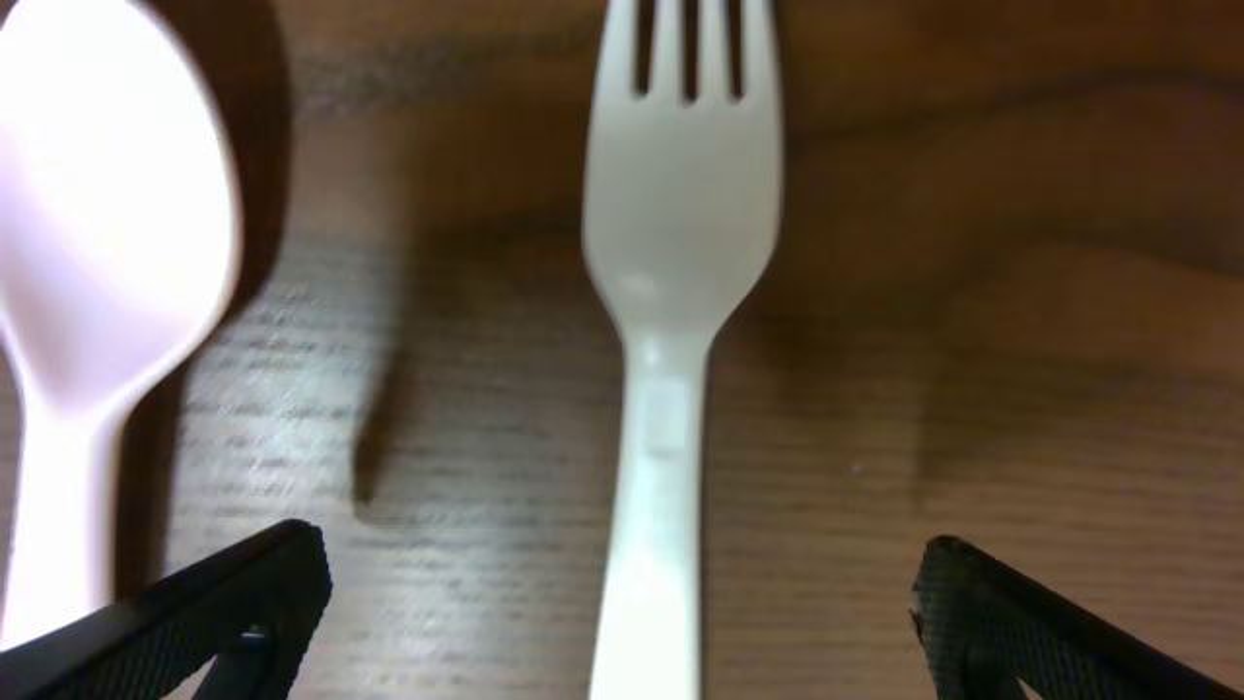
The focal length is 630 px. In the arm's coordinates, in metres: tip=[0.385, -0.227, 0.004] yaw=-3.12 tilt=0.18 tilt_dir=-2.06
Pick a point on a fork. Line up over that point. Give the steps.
Fork: pixel (685, 152)
Going straight down, the gripper lands at: (608, 529)
Gap right in the image ≈ 0.011 m
Gap up in the image ≈ 0.061 m
Image right, in the arm's axes = (cos(yaw), sin(yaw)) = (cos(-3.12), sin(-3.12)) = (-1.000, -0.022)
Image up, in the arm's axes = (-sin(yaw), cos(yaw)) = (0.022, -1.000)
Move = gap right × image right + gap up × image up = 0.011 × (-1.000, -0.022) + 0.061 × (0.022, -1.000) = (-0.010, -0.061) m
Goal = tip + move = (0.385, -0.227) + (-0.010, -0.061) = (0.375, -0.288) m
Distance to move = √((-0.010)² + (-0.061)²) = 0.062 m
Lined up to begin with (within 0.02 m)? 0.062 ≥ 0.02, so no
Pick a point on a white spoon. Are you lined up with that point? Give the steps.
White spoon: pixel (119, 187)
Going straight down, the gripper lands at: (608, 529)
Gap right in the image ≈ -0.066 m
Gap up in the image ≈ 0.056 m
Image right, in the arm's axes = (cos(yaw), sin(yaw)) = (cos(-3.12), sin(-3.12)) = (-1.000, -0.022)
Image up, in the arm's axes = (-sin(yaw), cos(yaw)) = (0.022, -1.000)
Move = gap right × image right + gap up × image up = -0.066 × (-1.000, -0.022) + 0.056 × (0.022, -1.000) = (0.067, -0.055) m
Goal = tip + move = (0.385, -0.227) + (0.067, -0.055) = (0.452, -0.282) m
Distance to move = √(0.067² + (-0.055)²) = 0.087 m
Lined up (within 0.02 m)? 0.087 ≥ 0.02, so no
